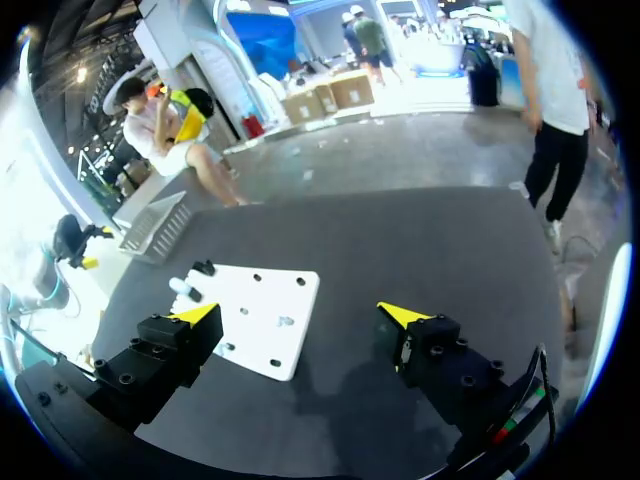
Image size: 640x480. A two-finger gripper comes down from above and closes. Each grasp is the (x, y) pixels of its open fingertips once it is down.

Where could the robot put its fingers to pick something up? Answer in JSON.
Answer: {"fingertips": [[182, 301], [192, 281]]}

